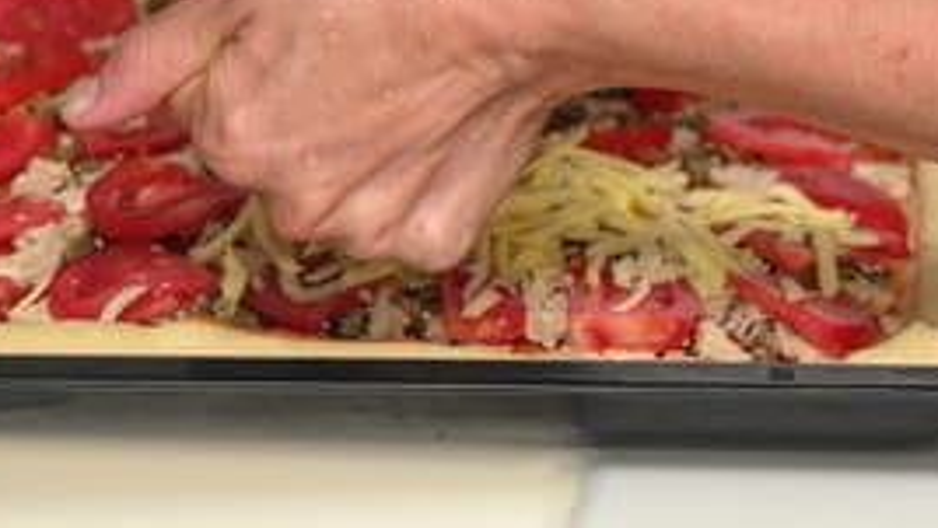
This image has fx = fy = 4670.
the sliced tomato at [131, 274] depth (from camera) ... 1.49 m
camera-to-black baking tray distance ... 1.40 m
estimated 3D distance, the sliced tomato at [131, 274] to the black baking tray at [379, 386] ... 0.12 m
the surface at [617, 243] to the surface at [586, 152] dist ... 0.06 m
